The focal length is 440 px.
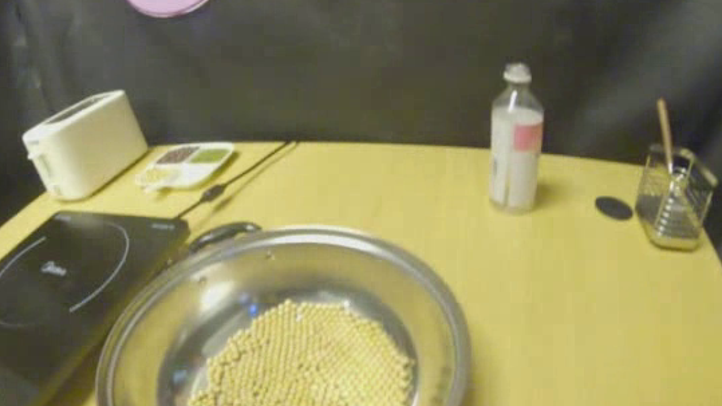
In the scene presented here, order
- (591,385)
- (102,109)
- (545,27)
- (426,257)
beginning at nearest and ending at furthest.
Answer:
(591,385), (426,257), (545,27), (102,109)

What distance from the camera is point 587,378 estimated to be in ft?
1.000

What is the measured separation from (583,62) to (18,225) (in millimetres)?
933

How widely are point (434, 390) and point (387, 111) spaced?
19.85 inches

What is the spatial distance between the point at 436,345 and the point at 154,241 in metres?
0.294

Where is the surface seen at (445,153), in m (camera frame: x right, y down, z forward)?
(0.137, -0.091, 0.674)

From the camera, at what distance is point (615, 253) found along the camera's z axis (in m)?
0.450

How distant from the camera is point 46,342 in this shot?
26.5cm

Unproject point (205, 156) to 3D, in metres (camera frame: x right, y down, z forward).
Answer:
(-0.250, -0.092, 0.664)

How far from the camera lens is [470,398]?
0.296 metres

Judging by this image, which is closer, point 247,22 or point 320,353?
point 320,353

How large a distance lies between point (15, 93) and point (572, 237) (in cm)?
114.7

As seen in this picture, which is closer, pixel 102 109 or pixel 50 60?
pixel 102 109

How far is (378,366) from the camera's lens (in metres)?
0.321

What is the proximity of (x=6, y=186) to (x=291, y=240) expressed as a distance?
0.867 meters

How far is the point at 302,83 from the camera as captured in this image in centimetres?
67.2

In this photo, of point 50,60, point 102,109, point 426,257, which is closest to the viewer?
point 426,257

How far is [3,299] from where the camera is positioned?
304 millimetres

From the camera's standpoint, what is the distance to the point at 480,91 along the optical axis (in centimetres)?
61.6

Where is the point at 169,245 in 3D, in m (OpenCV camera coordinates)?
(-0.190, 0.046, 0.392)

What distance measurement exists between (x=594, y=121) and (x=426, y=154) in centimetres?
28.7

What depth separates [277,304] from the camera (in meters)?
0.364

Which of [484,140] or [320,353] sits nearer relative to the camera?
[320,353]
